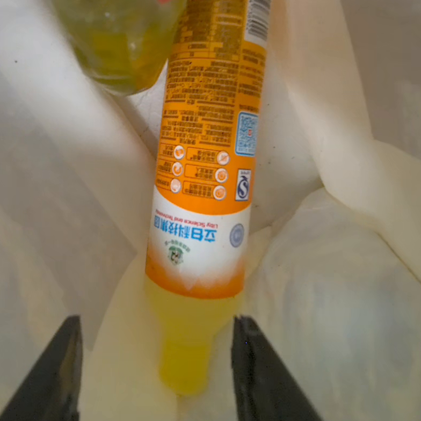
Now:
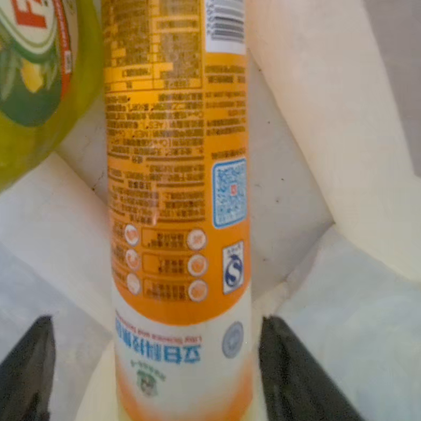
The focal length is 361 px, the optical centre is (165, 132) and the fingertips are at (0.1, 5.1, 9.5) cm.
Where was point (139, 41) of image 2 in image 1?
[203, 27]
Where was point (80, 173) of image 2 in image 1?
[134, 124]
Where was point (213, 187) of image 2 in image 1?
[237, 127]
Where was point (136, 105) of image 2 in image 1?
[195, 67]
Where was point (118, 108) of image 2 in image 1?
[181, 69]
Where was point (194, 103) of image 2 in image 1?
[233, 70]
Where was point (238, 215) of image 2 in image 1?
[250, 151]
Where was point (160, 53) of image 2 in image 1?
[215, 36]
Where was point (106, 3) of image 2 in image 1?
out of view
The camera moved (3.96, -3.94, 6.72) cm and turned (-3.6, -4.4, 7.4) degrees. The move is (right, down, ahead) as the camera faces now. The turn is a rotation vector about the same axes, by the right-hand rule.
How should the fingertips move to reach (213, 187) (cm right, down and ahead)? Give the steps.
Match in image 1: (237, 127)
Lens distortion: small
Without the rotation = (237, 127) rotated by (3.6, 4.4, -7.4) degrees = (264, 93)
Shift in y = 93 - 187 = -94 px
Pixels from centre = 93 - 132 = -39 px
Depth = (focal length * move down - pixels from centre * move ahead) / shift = (361 * (-3.94) - (-39) * 6.72) / (-94) = (-1422.34 - (-262.08)) / (-94) = -1160.26 / (-94) = 12.3 cm
Right of the camera = (x - centre x) * depth / focal length = (213 - 165) * 12.3 / 361 = 1.6 cm
Down from the camera = (y - centre y) * depth / focal length = (187 - 132) * 12.3 / 361 = 1.9 cm
From the fingertips = (right, down, depth) - fingertips = (1.6, 1.9, 12.3) - (0.1, 5.1, 9.5) = (1.5, -3.2, 2.8) cm
Between the fingers? no
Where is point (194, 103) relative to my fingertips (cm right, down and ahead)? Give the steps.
Match in image 1: (233, 70)
Lens distortion: small
Without the rotation = (233, 70) rotated by (3.6, 4.4, -7.4) degrees = (253, 35)
Shift in y = 35 - 103 = -68 px
Pixels from centre = 35 - 132 = -97 px
Depth = (focal length * move down - pixels from centre * move ahead) / shift = (361 * (-3.94) - (-97) * 6.72) / (-68) = (-1422.34 - (-651.84)) / (-68) = -770.5 / (-68) = 11.3 cm
Right of the camera = (x - centre x) * depth / focal length = (194 - 165) * 11.3 / 361 = 0.9 cm
Down from the camera = (y - centre y) * depth / focal length = (103 - 132) * 11.3 / 361 = -0.9 cm
From the fingertips = (right, down, depth) - fingertips = (0.9, -0.9, 11.3) - (0.1, 5.1, 9.5) = (0.8, -6.0, 1.8) cm
Between the fingers? no
